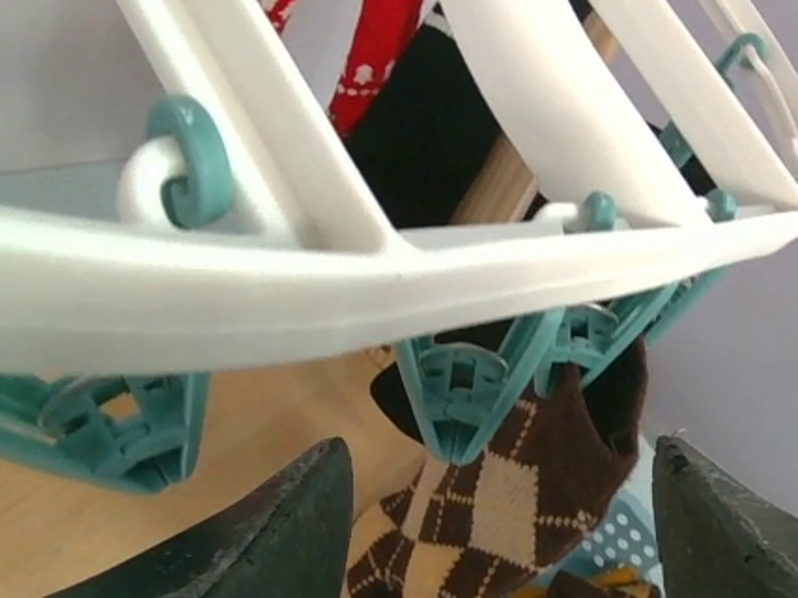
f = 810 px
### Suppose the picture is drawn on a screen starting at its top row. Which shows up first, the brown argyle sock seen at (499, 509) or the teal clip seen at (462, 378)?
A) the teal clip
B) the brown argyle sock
A) the teal clip

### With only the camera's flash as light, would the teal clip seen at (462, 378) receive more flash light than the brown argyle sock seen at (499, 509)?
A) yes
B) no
A) yes

